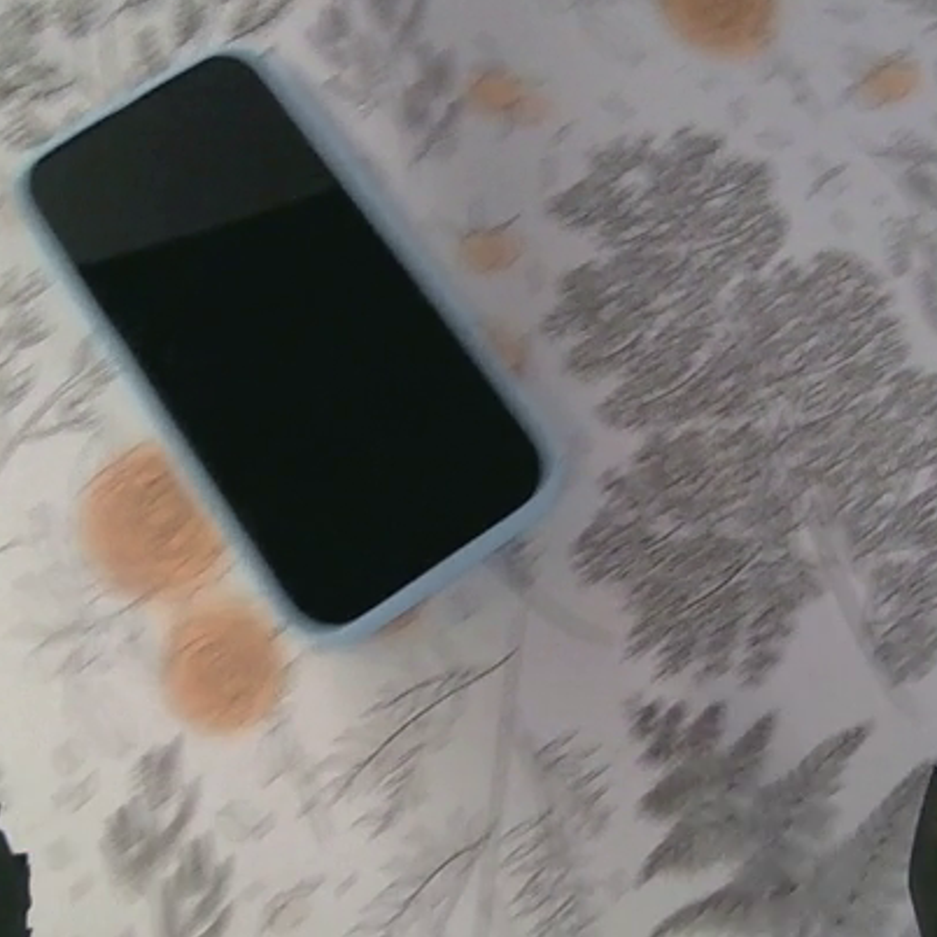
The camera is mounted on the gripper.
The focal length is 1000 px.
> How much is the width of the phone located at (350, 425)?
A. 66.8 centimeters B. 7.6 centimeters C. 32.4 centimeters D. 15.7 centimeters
B.
